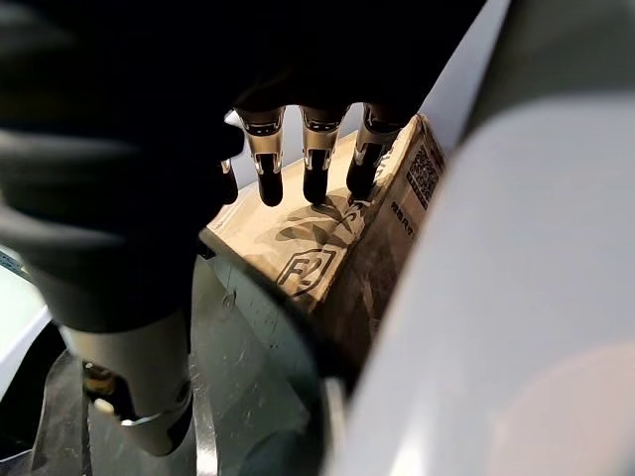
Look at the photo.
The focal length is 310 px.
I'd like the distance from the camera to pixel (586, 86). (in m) 0.103 m
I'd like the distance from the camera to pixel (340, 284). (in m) 0.135 m
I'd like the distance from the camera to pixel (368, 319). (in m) 0.140 m
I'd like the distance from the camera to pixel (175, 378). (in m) 0.082 m
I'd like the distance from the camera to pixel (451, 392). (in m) 0.083 m
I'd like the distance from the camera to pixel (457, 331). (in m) 0.091 m
